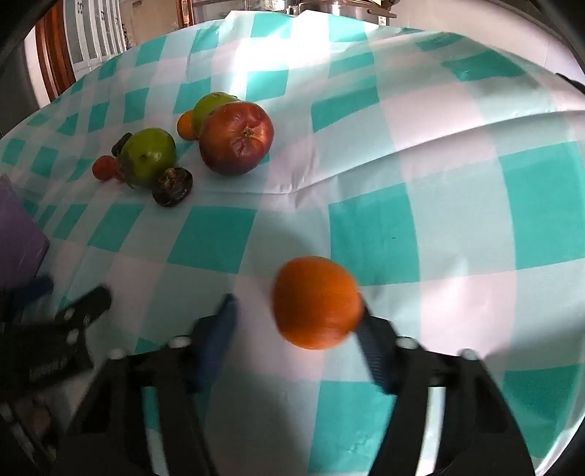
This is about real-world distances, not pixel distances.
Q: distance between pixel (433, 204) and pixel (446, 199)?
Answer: 0.9 cm
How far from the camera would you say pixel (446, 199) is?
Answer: 10.0 cm
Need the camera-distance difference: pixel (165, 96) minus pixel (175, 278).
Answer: 10.7 cm
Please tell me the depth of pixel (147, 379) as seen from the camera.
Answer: 6.0 cm
